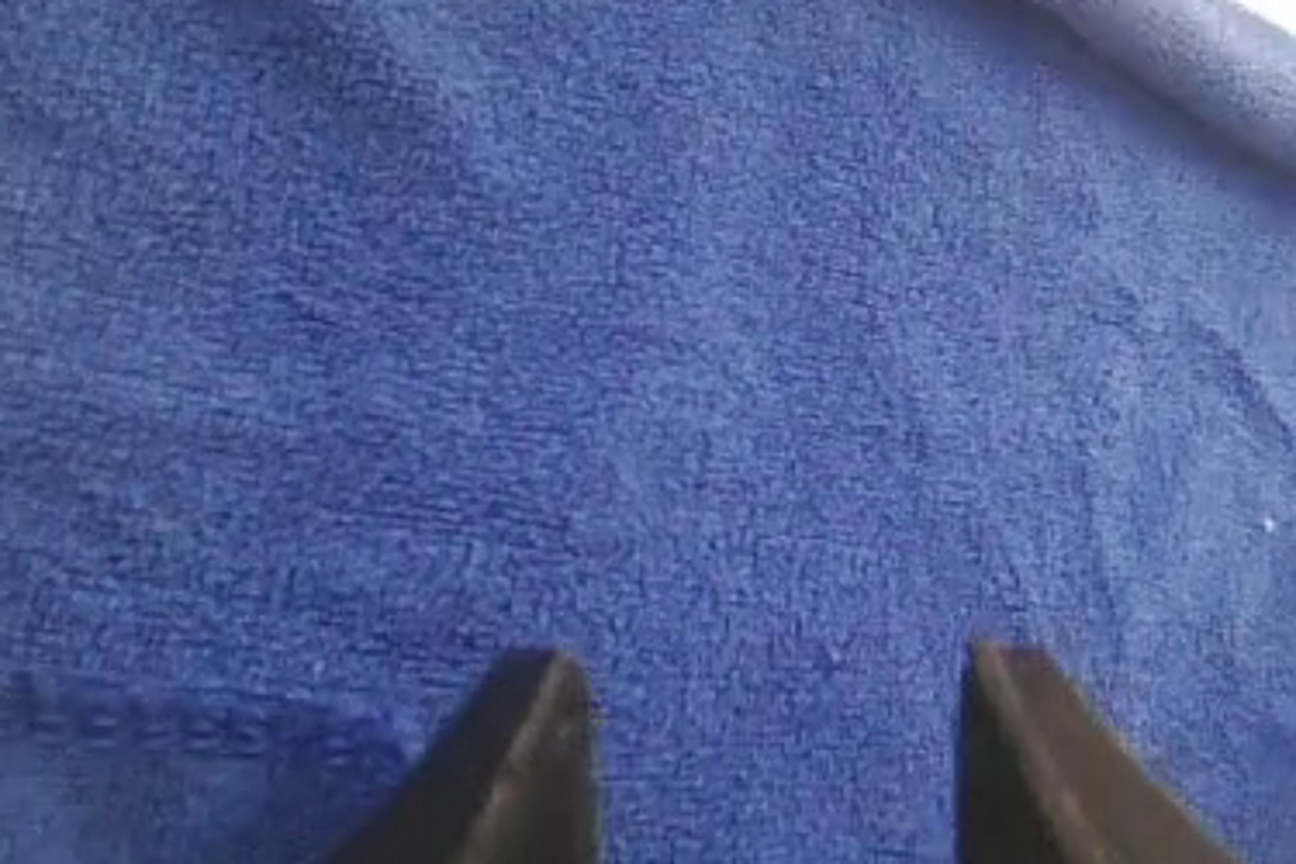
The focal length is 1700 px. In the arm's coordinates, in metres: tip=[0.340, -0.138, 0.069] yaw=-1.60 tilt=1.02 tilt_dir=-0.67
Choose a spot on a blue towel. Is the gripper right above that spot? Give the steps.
Blue towel: pixel (385, 136)
Going straight down, the gripper lands at: (383, 824)
Offset right in the image: about -0.006 m
Offset up in the image: about 0.067 m
Image right, in the arm's axes = (cos(yaw), sin(yaw)) = (cos(-1.60), sin(-1.60)) = (-0.029, -1.000)
Image up, in the arm's axes = (-sin(yaw), cos(yaw)) = (1.000, -0.029)
Move = offset right * image right + offset up * image up = -0.006 * (-0.029, -1.000) + 0.067 * (1.000, -0.029) = (0.067, 0.004) m
Goal = tip + move = (0.340, -0.138) + (0.067, 0.004) = (0.407, -0.134) m
Length of the move = sqrt(0.067^2 + 0.004^2) = 0.067 m
Lined up (within 0.02 m)? 0.067 >= 0.02, so no
